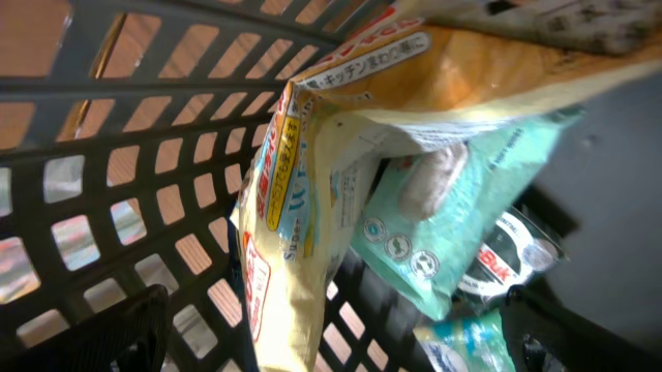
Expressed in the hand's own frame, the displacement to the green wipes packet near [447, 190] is 0.055 metres right, 0.001 metres up and 0.071 metres forward.
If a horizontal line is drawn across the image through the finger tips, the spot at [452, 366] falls below it.
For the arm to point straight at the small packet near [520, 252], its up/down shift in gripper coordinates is 0.038 metres down.
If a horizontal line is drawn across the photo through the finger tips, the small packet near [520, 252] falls above it.
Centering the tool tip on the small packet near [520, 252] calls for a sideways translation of 0.101 metres right.
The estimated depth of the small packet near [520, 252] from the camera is 0.179 metres.
